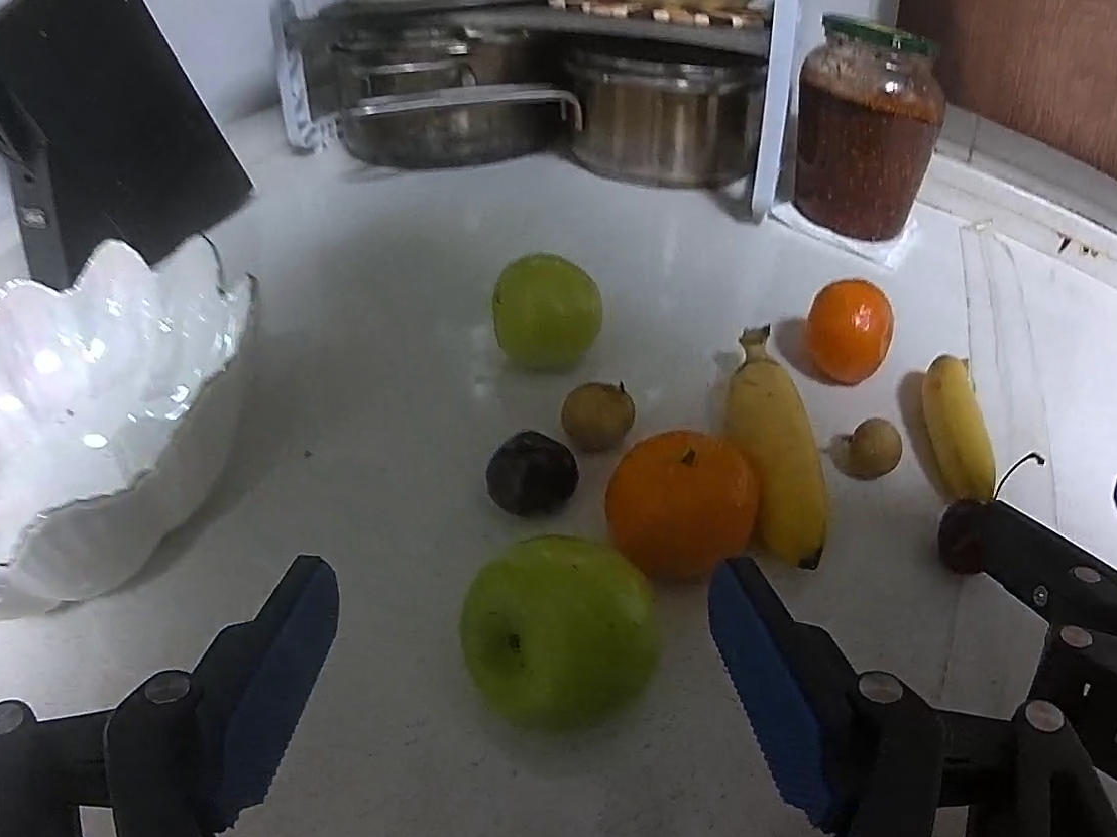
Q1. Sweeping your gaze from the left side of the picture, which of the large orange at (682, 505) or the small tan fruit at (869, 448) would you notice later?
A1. The small tan fruit

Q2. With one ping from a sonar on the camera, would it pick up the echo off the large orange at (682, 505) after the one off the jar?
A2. No

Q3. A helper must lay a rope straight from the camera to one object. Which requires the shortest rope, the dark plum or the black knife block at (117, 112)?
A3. The dark plum

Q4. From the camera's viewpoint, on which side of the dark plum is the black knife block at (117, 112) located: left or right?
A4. Left

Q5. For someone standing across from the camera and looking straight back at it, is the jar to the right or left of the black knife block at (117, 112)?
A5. Left

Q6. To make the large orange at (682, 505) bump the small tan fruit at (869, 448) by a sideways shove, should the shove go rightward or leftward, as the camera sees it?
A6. Rightward

